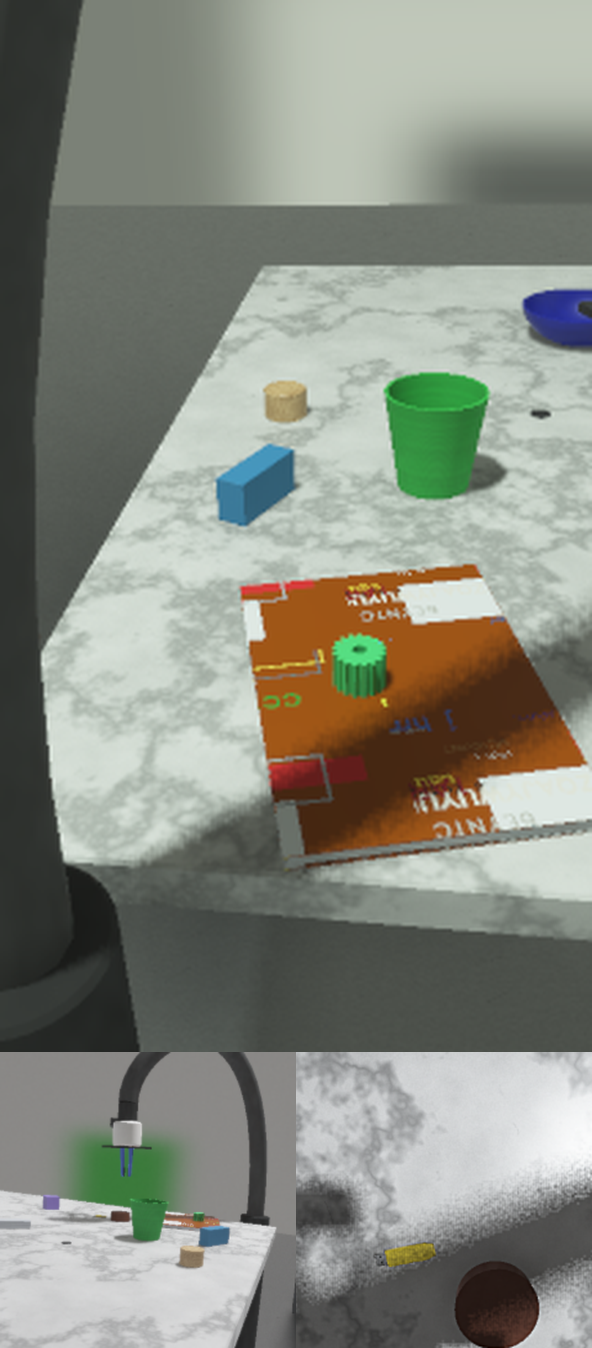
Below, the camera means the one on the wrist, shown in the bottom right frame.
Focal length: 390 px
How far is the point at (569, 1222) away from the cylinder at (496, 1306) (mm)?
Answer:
74 mm.
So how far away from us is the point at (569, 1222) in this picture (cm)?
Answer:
24.9 cm.
